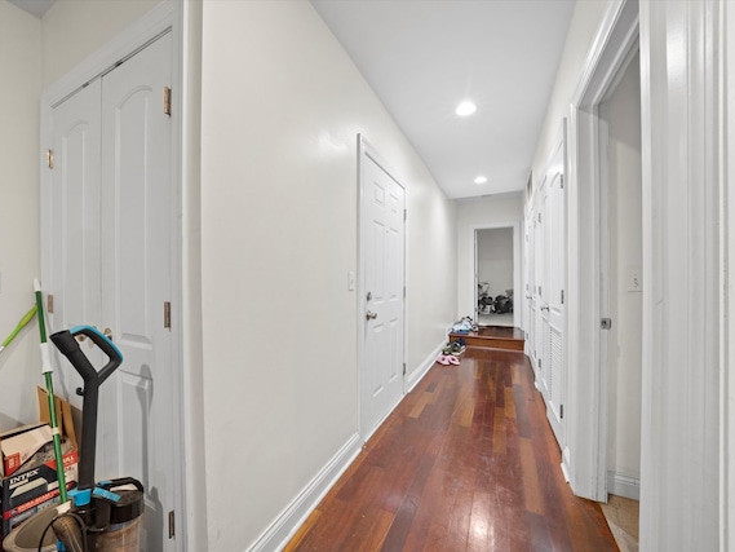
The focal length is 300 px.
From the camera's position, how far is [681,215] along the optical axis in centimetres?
67

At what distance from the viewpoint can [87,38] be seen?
4.62ft

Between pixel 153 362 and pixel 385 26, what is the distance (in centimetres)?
209

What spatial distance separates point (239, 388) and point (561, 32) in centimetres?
259

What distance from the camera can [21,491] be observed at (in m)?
1.20

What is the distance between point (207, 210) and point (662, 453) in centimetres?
146

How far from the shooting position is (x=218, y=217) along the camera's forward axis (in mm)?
1055

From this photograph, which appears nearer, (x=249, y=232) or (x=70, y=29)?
(x=249, y=232)

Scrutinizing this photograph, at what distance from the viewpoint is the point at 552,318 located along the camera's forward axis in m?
2.47

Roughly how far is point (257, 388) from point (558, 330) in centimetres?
205

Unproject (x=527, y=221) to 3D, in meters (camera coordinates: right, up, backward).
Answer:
(2.29, 0.78, -4.46)

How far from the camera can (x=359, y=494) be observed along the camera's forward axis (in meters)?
1.65

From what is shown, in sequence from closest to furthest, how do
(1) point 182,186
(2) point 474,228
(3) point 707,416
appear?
(3) point 707,416 → (1) point 182,186 → (2) point 474,228

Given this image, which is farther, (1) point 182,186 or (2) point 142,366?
(2) point 142,366

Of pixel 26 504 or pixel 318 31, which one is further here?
pixel 318 31

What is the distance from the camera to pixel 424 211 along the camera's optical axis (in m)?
3.86

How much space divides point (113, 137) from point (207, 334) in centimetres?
100

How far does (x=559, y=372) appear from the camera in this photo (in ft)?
6.99

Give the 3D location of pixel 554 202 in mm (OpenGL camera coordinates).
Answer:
(1388, 549, -2313)

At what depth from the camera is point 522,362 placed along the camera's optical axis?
4298 mm

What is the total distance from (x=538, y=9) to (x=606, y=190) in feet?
3.43

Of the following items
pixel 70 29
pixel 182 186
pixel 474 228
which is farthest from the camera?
pixel 474 228

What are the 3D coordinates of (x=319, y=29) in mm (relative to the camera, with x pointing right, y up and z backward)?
(-268, 1360, -1671)
